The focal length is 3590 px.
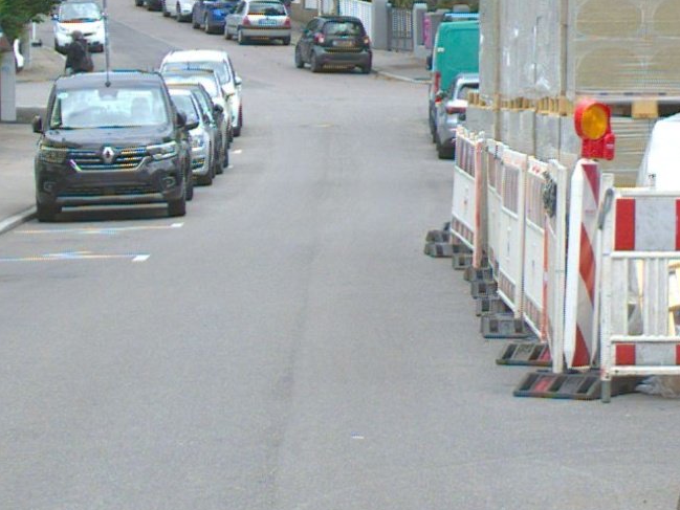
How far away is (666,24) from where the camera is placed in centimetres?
2035

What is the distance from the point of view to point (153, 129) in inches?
1687

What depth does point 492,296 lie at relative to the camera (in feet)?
87.6

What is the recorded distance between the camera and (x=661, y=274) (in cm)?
2045

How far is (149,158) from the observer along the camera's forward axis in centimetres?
4293

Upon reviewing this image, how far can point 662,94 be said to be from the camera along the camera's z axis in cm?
2037

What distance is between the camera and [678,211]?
1750cm
